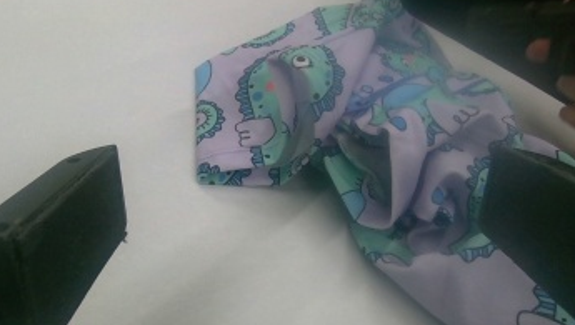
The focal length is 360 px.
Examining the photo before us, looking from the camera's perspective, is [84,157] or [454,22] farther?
[454,22]

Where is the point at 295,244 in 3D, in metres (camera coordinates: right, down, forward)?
(0.004, 0.039, 0.177)

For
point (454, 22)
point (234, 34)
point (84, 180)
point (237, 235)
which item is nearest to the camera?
point (84, 180)

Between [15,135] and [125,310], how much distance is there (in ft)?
0.328

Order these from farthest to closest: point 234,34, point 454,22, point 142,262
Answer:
point 454,22 > point 234,34 > point 142,262

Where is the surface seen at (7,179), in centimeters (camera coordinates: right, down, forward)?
(-12.0, 0.7, 14.6)

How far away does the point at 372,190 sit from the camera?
0.187 m

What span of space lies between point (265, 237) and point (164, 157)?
66 millimetres

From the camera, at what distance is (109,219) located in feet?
0.264

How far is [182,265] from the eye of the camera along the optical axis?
0.495ft

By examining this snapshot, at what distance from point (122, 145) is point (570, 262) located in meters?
0.176

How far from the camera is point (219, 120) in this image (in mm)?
208

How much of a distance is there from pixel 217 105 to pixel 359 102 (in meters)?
0.083

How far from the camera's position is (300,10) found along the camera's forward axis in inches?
14.10

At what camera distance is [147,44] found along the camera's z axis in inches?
9.41

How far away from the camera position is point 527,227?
0.274 feet

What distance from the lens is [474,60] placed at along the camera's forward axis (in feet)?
1.386

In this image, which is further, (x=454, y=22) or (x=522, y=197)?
(x=454, y=22)

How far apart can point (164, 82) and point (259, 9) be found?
0.487 ft

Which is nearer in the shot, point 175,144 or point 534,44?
point 175,144

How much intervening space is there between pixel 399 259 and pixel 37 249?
15.8 cm

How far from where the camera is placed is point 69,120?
0.177 metres

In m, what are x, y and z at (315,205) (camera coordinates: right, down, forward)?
(0.015, 0.023, 0.196)
